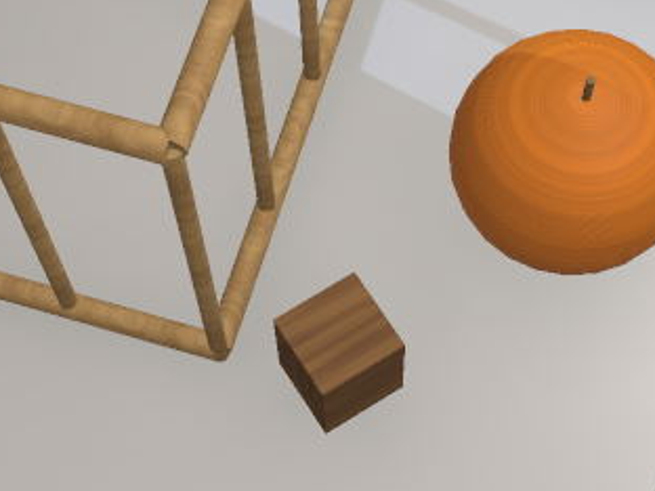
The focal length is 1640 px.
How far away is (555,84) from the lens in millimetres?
459

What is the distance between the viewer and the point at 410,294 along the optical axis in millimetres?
506

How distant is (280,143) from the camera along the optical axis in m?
0.52

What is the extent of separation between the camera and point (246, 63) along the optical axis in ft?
1.39

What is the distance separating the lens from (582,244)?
0.46 metres

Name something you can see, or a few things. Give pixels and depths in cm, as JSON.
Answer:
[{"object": "block", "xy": [341, 351], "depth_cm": 46.0}]

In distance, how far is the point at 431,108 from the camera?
1.744 ft

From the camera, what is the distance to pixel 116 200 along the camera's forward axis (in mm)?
521

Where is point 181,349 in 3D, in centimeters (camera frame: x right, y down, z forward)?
(-4.4, 3.1, 49.4)

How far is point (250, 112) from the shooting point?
44.8 cm
